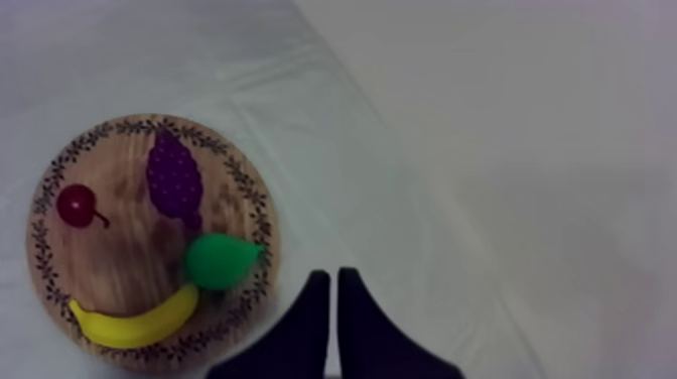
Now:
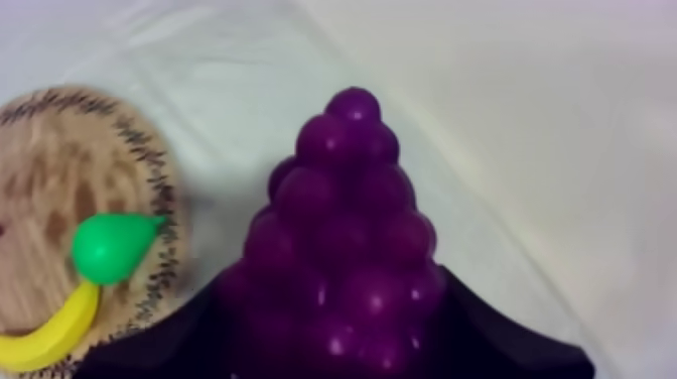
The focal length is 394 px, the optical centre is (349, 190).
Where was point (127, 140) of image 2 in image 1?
[236, 179]
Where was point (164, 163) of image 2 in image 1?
[265, 204]
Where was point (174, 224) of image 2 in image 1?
[269, 254]
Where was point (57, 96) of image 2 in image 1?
[174, 124]
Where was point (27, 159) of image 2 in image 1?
[140, 169]
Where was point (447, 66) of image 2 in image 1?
[480, 171]
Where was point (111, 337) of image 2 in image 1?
[201, 334]
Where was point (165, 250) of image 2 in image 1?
[260, 272]
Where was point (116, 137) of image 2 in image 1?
[227, 174]
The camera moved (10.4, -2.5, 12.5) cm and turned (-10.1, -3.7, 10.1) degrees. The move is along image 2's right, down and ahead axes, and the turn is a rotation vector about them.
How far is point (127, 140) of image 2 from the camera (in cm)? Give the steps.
Same point in image 1: (236, 179)
Lens distortion: too large to triangulate
Depth ≈ 34.1 cm
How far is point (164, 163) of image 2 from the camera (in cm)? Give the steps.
Same point in image 1: (265, 204)
Lens distortion: too large to triangulate
Depth ≈ 34.6 cm
